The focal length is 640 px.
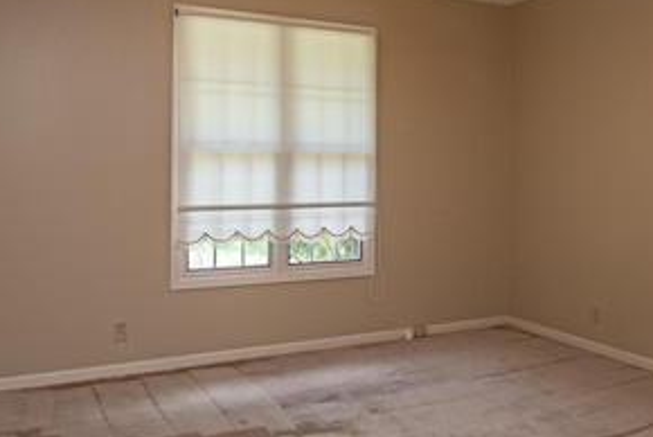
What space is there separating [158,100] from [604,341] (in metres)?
3.43

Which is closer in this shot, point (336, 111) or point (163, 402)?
point (163, 402)

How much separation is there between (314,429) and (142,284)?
1.53 m

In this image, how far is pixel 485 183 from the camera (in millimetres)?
5159

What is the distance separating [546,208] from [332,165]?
1733 millimetres

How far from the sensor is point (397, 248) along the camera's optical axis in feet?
15.9

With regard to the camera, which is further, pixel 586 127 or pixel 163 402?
pixel 586 127

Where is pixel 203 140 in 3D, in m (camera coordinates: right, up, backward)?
(-0.79, 0.52, -4.18)

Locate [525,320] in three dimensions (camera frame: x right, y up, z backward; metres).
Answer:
(1.62, -0.81, -5.16)

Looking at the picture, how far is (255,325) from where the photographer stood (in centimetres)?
445

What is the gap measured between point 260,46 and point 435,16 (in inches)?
59.0

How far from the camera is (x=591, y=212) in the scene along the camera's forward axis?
4.50m

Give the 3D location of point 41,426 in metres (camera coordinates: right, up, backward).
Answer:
(-1.39, -1.01, -3.33)

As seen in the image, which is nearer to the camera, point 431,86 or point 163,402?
point 163,402

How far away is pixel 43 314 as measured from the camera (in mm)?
3899

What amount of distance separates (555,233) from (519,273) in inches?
20.9

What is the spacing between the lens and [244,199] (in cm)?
430

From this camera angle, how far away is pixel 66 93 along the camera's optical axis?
3.86 metres

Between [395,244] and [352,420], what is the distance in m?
1.76

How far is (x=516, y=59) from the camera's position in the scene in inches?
201

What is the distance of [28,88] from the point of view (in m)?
3.77
